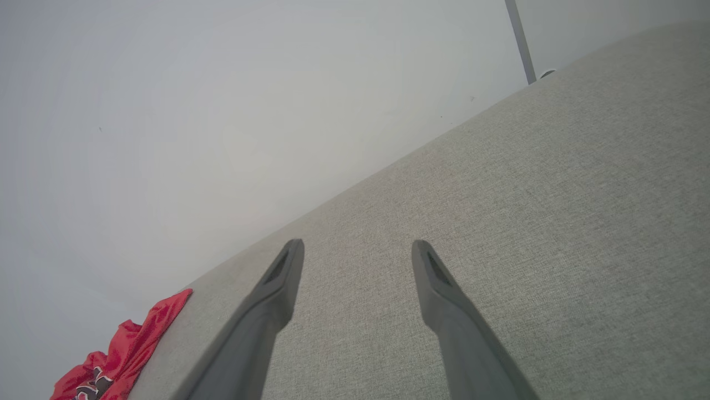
sensor-to-spot at (426, 225) distance: 26 centimeters
nearer item, the spot at (81, 305) vs the spot at (410, 45): The spot at (410, 45)
camera range to the spot at (47, 168): 61 centimeters
